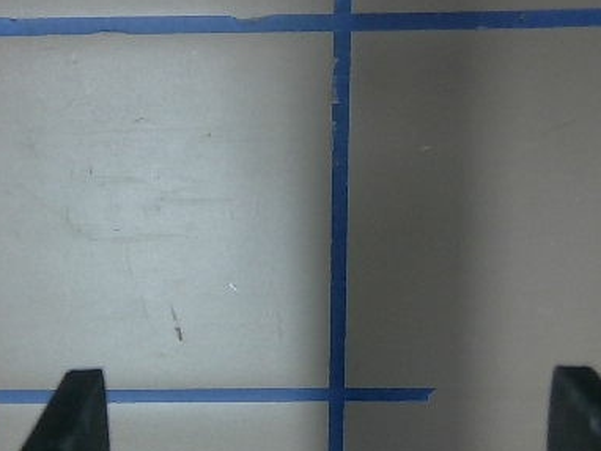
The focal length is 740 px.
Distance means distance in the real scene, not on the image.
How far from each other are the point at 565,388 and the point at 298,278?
0.329 meters

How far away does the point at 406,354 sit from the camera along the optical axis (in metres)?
0.480

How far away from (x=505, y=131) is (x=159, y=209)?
213mm

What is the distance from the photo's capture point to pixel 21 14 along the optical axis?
1.354 ft

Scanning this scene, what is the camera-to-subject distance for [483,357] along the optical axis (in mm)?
481

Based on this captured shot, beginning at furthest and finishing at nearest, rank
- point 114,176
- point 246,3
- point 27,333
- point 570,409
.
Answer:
point 27,333
point 114,176
point 246,3
point 570,409

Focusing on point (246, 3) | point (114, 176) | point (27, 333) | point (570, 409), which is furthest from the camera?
point (27, 333)

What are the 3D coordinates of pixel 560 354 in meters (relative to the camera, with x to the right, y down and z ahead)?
(0.167, 0.083, 0.481)

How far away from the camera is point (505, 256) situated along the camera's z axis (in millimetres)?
461

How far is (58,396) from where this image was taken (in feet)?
0.425

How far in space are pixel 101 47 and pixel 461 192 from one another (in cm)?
23.0

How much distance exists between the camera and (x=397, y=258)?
46.0 cm

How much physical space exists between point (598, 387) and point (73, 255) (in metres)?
0.377

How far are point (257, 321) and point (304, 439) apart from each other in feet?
0.298

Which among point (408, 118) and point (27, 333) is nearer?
point (408, 118)

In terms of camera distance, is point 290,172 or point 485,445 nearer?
point 290,172

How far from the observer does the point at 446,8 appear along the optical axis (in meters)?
0.416

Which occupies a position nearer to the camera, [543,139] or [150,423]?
[543,139]

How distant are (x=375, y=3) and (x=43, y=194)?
0.228 meters

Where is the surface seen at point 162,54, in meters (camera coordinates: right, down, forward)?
(-0.080, -0.099, 0.421)

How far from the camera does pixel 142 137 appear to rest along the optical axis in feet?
1.427

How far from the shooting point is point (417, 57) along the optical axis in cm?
42.4

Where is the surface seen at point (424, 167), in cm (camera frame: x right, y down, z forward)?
(7.4, -3.5, 44.3)
